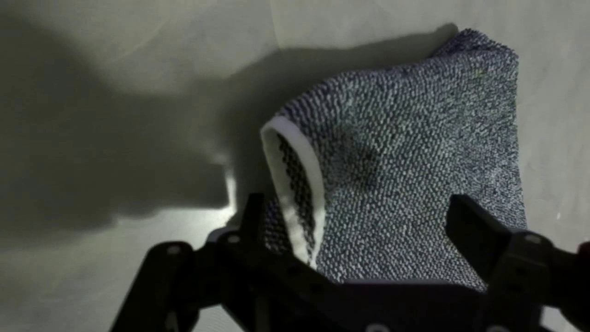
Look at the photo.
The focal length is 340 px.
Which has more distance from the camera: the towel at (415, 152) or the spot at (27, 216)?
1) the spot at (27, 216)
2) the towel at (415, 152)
2
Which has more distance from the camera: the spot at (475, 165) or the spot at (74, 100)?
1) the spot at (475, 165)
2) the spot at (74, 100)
1
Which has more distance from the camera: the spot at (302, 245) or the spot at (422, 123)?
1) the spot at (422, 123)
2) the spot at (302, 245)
1
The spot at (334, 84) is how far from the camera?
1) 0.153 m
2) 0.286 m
1
